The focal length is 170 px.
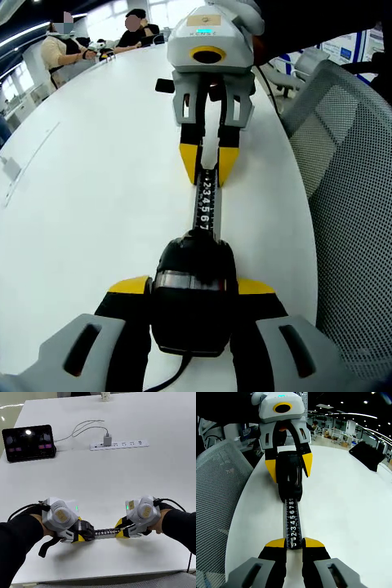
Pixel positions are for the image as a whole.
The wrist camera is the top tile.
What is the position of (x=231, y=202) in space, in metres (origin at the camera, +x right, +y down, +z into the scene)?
(0.040, 0.007, 0.193)

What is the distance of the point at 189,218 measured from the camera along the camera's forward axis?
185 millimetres

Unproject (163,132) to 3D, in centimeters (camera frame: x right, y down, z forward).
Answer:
(-5.3, -10.5, 27.0)

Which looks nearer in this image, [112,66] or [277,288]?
[277,288]

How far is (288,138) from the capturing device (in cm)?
27.3

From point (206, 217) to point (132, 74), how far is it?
65.9 cm

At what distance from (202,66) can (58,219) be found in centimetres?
26.6

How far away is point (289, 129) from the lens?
270 mm

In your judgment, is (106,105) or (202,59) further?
(106,105)

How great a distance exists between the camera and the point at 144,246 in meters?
0.170

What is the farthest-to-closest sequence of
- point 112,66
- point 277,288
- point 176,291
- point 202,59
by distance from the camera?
point 112,66, point 277,288, point 202,59, point 176,291

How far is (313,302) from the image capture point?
4.79 inches

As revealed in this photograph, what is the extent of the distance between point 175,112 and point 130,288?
16.7 centimetres

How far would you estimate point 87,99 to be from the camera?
17.25 inches

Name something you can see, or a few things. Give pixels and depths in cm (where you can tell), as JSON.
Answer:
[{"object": "black tape measure case", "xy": [193, 295], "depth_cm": 7.7}, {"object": "mesh chair", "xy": [372, 205]}]

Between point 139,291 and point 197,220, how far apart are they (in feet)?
0.352

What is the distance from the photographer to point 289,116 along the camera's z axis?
0.261 m

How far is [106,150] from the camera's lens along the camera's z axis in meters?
0.260
